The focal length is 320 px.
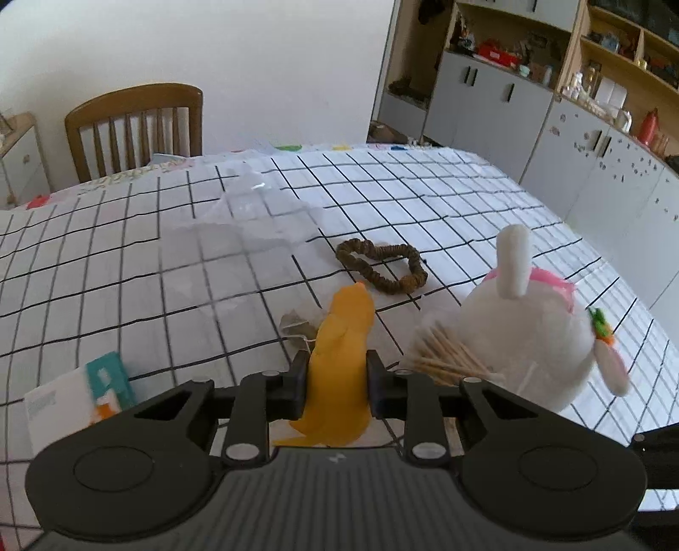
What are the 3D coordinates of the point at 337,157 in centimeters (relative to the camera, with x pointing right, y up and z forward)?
(0.1, 18.0, 43.7)

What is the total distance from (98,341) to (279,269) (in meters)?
0.160

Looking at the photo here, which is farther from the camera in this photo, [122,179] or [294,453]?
[122,179]

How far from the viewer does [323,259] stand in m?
0.280

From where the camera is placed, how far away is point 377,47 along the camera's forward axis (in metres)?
1.000

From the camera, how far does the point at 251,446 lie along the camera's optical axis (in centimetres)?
6.1

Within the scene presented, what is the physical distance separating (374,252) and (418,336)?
0.344 feet

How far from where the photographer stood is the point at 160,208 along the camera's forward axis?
29.8cm

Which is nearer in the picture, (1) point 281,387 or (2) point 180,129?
(1) point 281,387

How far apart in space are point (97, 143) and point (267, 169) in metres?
0.787

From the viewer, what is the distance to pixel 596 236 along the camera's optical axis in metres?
1.462

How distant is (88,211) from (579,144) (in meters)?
2.201

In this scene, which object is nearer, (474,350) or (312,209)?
(474,350)

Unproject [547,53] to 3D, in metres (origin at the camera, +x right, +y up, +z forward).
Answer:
(1.514, 1.644, 1.441)

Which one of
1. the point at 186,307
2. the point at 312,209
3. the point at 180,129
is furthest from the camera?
the point at 180,129

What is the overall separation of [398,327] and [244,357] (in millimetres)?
115

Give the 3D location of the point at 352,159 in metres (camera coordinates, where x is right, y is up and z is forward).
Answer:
(0.023, 0.179, 0.442)

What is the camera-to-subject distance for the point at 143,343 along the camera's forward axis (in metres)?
0.192

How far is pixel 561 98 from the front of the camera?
1.350m

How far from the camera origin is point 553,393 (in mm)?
142

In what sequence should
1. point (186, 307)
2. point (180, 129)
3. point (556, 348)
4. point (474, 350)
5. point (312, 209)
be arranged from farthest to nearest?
point (180, 129), point (312, 209), point (186, 307), point (474, 350), point (556, 348)

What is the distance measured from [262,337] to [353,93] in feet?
3.975

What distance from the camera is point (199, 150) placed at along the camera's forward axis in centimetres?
82.4
